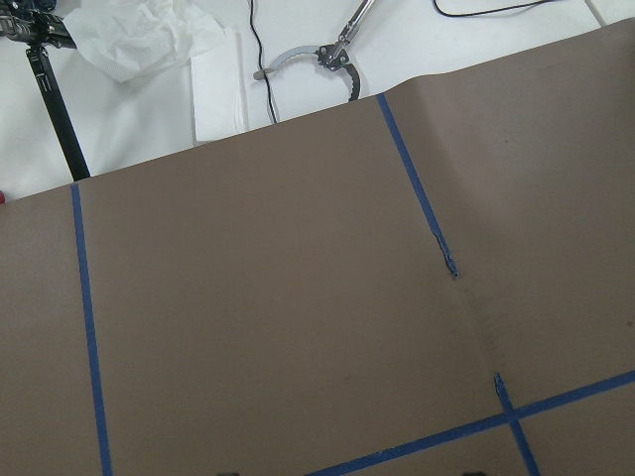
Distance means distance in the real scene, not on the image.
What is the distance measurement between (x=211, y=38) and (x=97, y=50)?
176 millimetres

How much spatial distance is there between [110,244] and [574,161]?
55.5cm

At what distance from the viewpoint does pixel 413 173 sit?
0.548 meters

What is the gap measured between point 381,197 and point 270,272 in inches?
6.13

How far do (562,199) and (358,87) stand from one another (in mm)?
335

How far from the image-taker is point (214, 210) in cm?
55.3

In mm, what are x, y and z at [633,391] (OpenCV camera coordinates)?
(311, 148, 452)

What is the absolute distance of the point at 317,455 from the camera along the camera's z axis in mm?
456

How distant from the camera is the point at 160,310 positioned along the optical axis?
1.698 ft

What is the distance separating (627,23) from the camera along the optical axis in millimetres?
589

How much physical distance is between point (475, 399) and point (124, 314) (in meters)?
0.387

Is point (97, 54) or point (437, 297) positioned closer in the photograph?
point (437, 297)

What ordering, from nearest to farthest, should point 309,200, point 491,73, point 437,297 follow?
point 437,297, point 309,200, point 491,73

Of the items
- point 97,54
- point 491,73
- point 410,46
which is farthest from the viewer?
point 410,46

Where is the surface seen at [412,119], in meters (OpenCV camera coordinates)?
(0.117, -0.150, 0.571)

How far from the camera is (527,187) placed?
53.1 centimetres

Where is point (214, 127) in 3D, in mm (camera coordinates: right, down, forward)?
(-155, -170, 693)

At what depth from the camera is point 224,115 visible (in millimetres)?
702

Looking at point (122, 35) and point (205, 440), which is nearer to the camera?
point (205, 440)

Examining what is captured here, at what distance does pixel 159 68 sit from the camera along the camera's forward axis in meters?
0.739

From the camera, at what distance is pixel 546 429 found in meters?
0.448

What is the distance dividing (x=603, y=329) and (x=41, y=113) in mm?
839

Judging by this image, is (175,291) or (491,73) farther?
(491,73)
